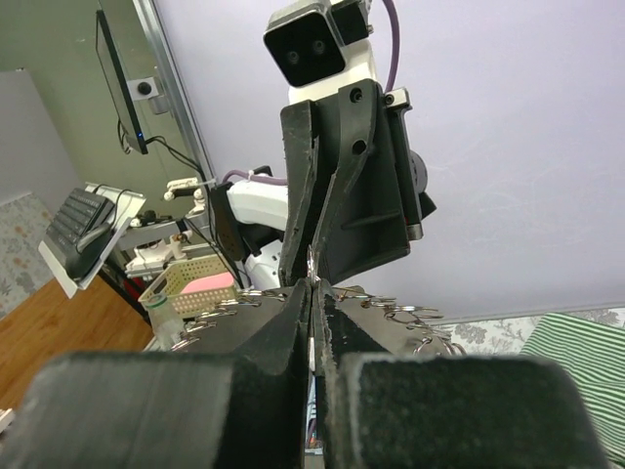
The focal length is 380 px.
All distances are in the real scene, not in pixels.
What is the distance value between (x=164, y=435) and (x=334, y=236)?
6.09 inches

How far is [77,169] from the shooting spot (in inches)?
97.63

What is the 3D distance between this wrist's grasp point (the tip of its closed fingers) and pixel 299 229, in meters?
0.05

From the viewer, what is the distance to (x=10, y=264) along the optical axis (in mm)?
1882

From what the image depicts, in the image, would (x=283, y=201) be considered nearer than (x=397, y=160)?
No

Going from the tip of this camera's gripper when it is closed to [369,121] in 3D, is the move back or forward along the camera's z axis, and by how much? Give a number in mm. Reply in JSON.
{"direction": "forward", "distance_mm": 54}

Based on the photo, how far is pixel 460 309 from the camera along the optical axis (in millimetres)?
850

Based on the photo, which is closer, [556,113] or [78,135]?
[556,113]

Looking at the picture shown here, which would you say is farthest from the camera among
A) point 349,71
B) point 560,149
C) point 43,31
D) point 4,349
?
point 43,31

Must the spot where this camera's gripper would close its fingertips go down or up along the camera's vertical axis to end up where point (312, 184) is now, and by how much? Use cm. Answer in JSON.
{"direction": "up", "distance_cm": 4.8}

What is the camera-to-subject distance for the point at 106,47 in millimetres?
559

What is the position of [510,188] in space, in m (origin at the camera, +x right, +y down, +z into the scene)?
(0.369, -0.096, 0.722)

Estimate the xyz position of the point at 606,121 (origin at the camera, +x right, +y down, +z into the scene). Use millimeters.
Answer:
(500, -201, 649)

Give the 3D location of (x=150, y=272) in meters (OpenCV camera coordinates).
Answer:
(-0.599, 0.121, 1.383)

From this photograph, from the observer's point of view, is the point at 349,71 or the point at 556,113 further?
the point at 556,113

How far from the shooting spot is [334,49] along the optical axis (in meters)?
0.23

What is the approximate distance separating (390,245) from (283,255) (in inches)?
2.70

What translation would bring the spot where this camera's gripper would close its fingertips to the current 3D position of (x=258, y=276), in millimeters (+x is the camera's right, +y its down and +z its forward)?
(-82, 35, 402)

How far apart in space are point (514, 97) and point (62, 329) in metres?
2.19

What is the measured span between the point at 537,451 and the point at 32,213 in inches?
102.70

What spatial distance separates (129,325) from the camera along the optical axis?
7.738 ft

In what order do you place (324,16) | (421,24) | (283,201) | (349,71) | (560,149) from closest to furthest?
(324,16) < (349,71) < (283,201) < (421,24) < (560,149)

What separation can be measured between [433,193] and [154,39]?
0.59 m

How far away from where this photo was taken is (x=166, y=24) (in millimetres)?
684

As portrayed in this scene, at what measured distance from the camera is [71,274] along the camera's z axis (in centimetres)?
60.3

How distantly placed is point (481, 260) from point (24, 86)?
2722mm

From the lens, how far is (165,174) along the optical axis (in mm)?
2409
